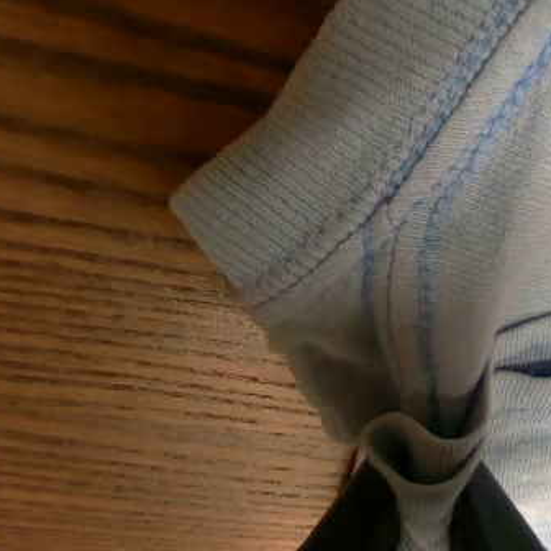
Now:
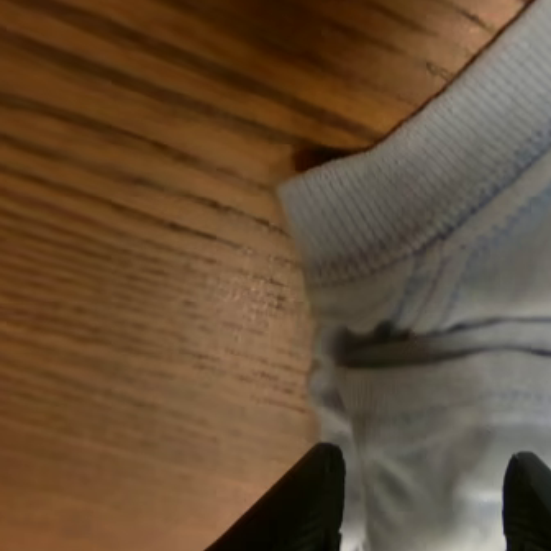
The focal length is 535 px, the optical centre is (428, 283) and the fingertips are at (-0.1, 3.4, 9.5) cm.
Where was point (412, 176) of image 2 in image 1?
[328, 129]
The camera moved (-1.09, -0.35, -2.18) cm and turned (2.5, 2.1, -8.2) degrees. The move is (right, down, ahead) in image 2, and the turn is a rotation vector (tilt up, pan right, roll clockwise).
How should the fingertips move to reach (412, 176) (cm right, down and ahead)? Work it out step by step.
Same point in image 1: (328, 129)
Lens distortion: small
With the camera's turn undone = (328, 129) rotated by (-2.5, -2.1, 8.2) degrees = (330, 139)
Disparity in x = 330 - 412 = -82 px
Pixels from centre = 330 - 428 = -98 px
Depth = (focal length * move right - pixels from centre * move ahead) / disparity = (535 * (-1.09) - (-98) * (-2.18)) / (-82) = (-583.15 - 213.64) / (-82) = -796.79 / (-82) = 9.7 cm
Right of the camera = (x - centre x) * depth / focal length = (412 - 428) * 9.7 / 535 = -0.3 cm
Down from the camera = (y - centre y) * depth / focal length = (176 - 283) * 9.7 / 535 = -1.9 cm
Offset = (right, down, depth) - fingertips = (-0.3, -1.9, 9.7) - (-0.1, 3.4, 9.5) = (-0.2, -5.3, 0.2) cm
Between the fingers? no
